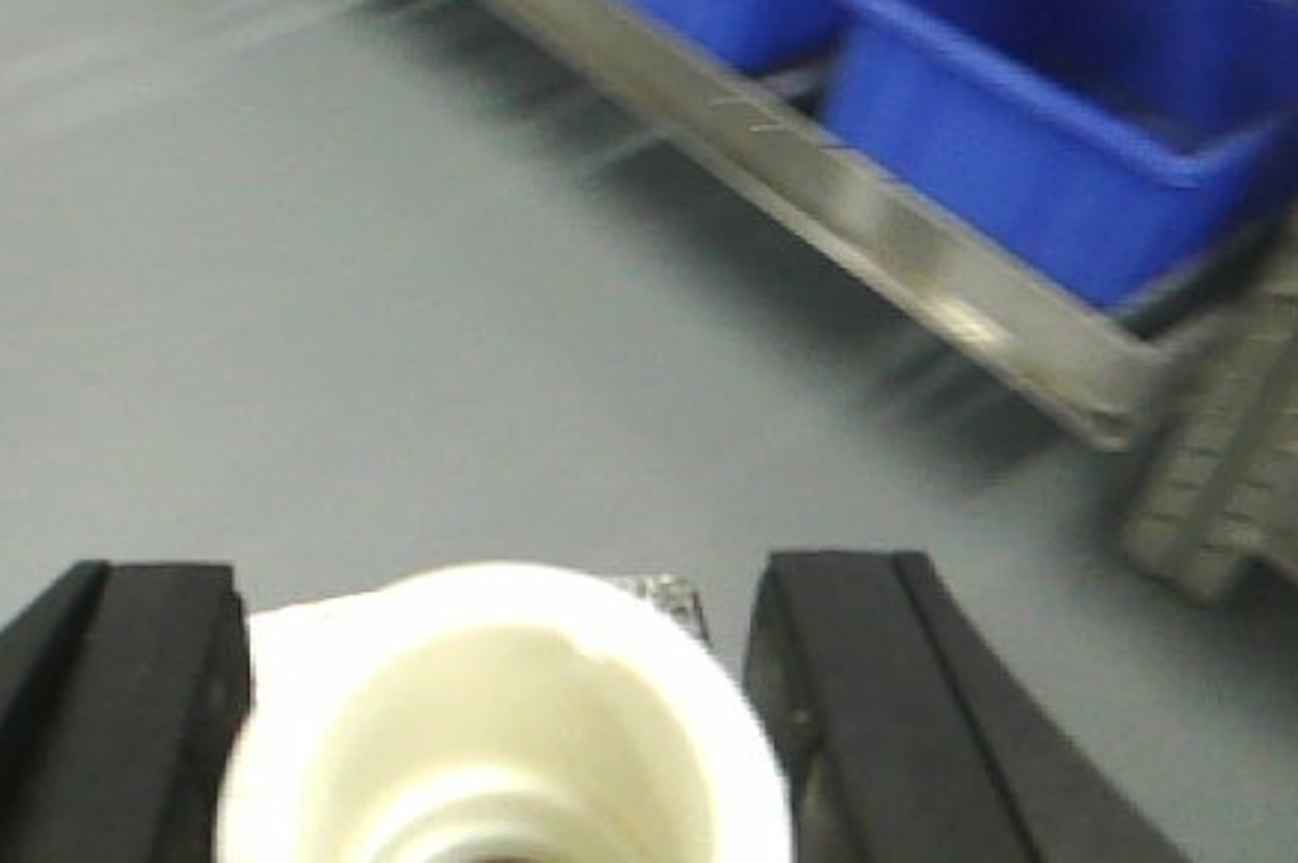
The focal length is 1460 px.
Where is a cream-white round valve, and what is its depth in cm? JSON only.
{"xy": [504, 796], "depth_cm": 23.0}
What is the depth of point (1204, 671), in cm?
141.1
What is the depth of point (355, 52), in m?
2.09
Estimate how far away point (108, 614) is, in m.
0.13
